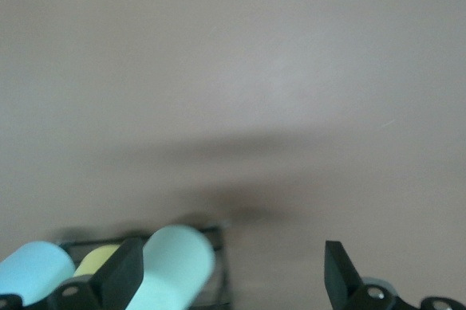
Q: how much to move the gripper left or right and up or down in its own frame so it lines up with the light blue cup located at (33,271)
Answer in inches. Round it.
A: 8 inches to the left, 3 inches down
